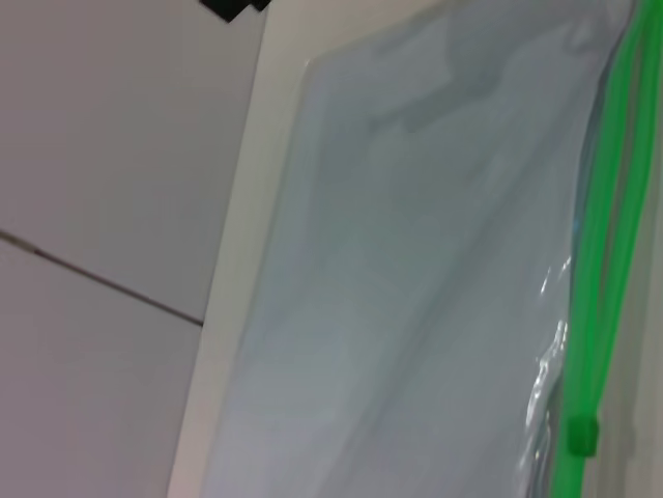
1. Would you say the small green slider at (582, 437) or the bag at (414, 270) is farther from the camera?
My answer is the bag.
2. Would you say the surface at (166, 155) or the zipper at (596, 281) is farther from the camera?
My answer is the surface at (166, 155).
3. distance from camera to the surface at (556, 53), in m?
0.308 meters, roughly.
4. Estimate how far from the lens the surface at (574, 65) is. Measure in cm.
Estimated at 29.7 centimeters.
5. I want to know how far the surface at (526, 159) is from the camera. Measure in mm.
Depth: 293 millimeters.
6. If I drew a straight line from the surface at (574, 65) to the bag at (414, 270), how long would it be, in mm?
I'd say 121 millimeters.
